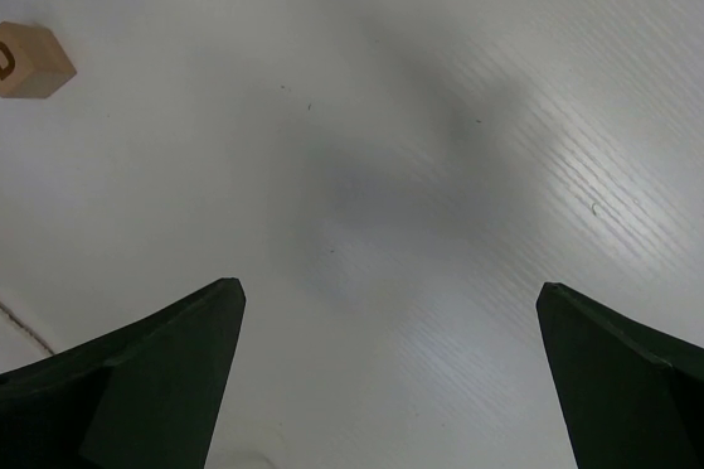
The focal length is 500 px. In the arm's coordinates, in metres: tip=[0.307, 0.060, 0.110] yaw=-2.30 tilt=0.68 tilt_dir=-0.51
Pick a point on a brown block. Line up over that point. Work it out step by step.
Brown block: pixel (27, 66)
Where the gripper would land: (430, 220)
Offset right in the image ≈ -0.215 m
Offset up in the image ≈ 0.084 m
Image right, in the arm's axes = (cos(yaw), sin(yaw)) = (cos(-2.30), sin(-2.30)) = (-0.666, -0.746)
Image up, in the arm's axes = (-sin(yaw), cos(yaw)) = (0.746, -0.666)
Move = offset right * image right + offset up * image up = -0.215 * (-0.666, -0.746) + 0.084 * (0.746, -0.666) = (0.206, 0.104) m
Target = tip + move = (0.307, 0.060) + (0.206, 0.104) = (0.513, 0.164) m
Distance to move = sqrt(0.206^2 + 0.104^2) = 0.231 m
Lined up before moving (within 0.02 m)? 0.231 >= 0.02, so no
